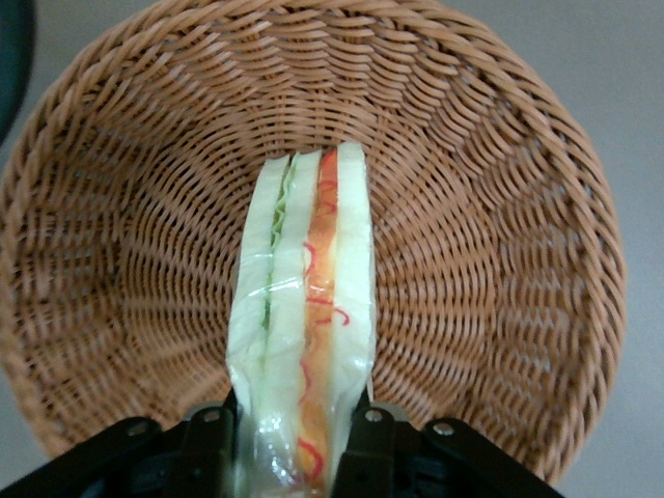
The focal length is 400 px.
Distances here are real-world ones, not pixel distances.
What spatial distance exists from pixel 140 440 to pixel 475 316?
0.560ft

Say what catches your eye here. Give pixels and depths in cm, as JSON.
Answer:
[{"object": "pale triangular bread-wedge sandwich", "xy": [303, 323], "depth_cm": 13.1}]

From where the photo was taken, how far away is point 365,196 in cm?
15.8

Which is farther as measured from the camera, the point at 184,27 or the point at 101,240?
the point at 101,240

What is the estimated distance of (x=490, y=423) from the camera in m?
0.208

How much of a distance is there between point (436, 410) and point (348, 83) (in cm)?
18.1

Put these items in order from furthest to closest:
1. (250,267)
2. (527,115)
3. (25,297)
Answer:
(25,297), (527,115), (250,267)

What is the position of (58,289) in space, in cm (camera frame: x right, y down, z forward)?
(-14.1, 1.8, 20.4)

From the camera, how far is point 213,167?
0.695ft

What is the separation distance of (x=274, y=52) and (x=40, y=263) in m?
0.151

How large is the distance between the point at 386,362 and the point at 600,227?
12.4 cm

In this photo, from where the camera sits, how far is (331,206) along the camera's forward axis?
0.501 ft

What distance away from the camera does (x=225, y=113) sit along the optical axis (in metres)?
0.206

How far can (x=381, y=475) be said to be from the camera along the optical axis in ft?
0.280

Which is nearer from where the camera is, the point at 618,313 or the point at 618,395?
the point at 618,313

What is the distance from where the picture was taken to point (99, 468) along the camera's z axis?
0.094 m

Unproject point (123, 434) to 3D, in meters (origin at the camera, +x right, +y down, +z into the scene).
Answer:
(-0.056, 0.047, 0.105)

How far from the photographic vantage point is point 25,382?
197mm
